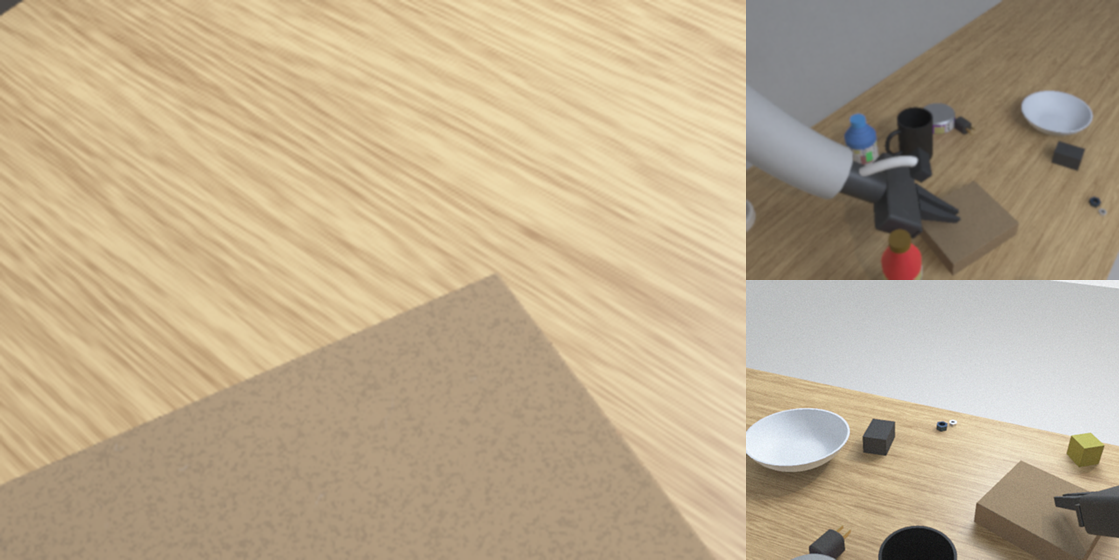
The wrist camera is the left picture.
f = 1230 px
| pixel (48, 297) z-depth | 0.299 m |
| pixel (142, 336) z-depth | 0.285 m |
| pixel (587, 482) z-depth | 0.196 m |
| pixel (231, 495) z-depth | 0.205 m |
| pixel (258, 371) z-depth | 0.272 m |
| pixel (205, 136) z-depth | 0.334 m |
